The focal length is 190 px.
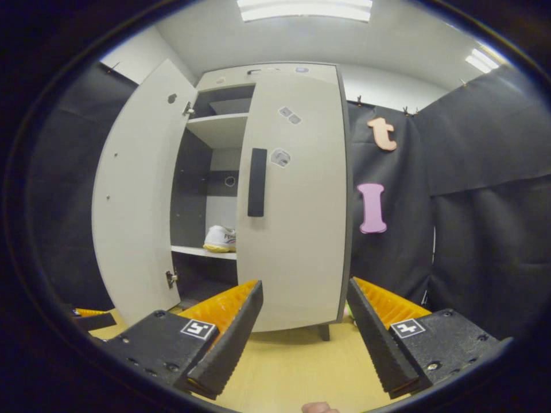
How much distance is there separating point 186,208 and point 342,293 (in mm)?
567

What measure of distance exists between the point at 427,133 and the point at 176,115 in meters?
1.342

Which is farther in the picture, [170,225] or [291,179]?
[170,225]

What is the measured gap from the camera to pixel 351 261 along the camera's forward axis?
0.871 meters

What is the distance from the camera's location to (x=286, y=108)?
17.20 inches

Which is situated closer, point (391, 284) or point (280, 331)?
point (280, 331)

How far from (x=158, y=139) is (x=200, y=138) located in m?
0.275

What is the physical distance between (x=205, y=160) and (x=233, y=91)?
1.102 feet

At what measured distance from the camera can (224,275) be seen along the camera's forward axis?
0.696 m

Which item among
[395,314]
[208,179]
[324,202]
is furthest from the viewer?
[208,179]

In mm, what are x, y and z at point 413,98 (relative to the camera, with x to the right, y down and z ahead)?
(1072, -1038, 919)

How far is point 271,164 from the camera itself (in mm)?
423

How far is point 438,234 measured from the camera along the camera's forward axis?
0.752m

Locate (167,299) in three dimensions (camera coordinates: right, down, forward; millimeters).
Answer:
(-321, 291, 391)

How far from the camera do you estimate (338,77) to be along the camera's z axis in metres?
0.453

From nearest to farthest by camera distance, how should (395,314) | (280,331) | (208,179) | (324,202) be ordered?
1. (395,314)
2. (324,202)
3. (280,331)
4. (208,179)

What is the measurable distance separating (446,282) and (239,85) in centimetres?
150.3

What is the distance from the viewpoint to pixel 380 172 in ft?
2.953

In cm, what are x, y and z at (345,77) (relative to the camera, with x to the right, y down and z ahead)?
(51.9, -123.5, 107.9)

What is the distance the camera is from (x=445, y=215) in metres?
0.707

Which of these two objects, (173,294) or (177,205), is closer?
(173,294)

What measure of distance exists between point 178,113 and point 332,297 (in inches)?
28.91

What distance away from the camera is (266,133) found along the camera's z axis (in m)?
0.431
